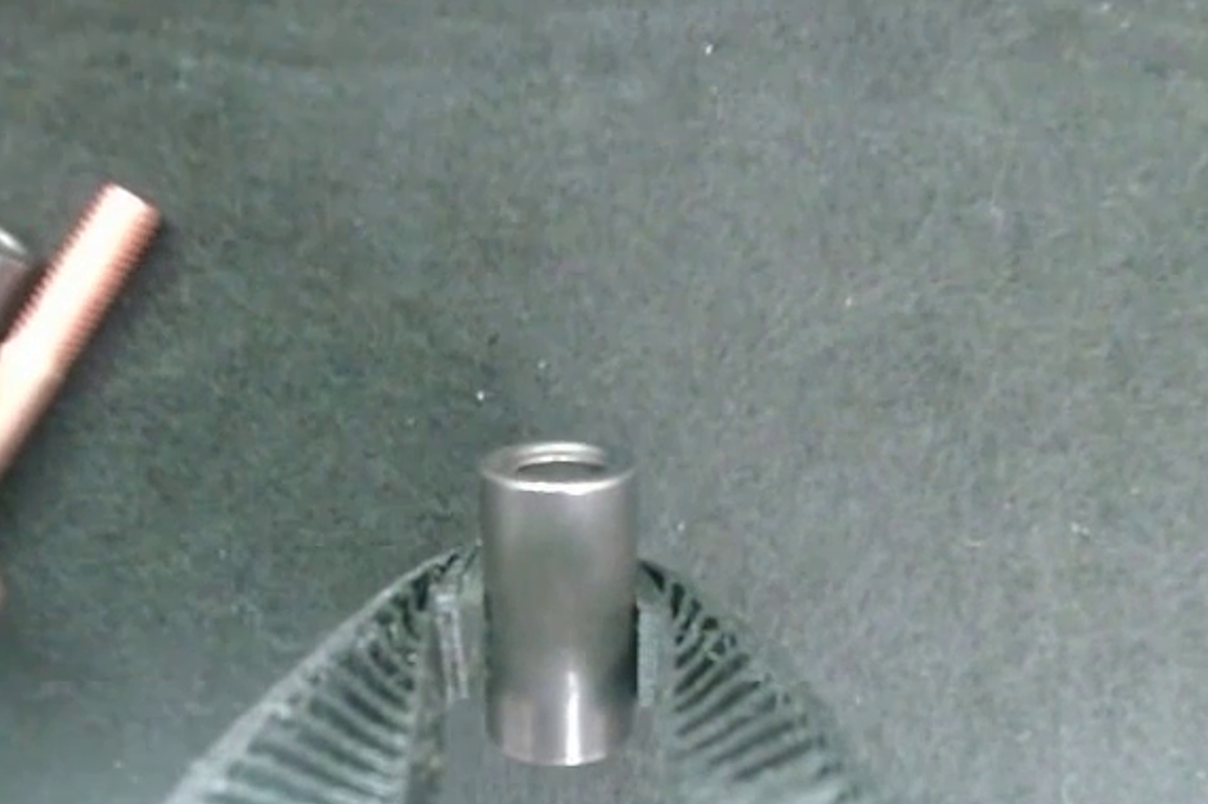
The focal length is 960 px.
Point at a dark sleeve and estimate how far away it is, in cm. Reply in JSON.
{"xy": [559, 542], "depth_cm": 10.9}
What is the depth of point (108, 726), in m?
0.164
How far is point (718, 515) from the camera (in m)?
0.155
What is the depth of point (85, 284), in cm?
15.4
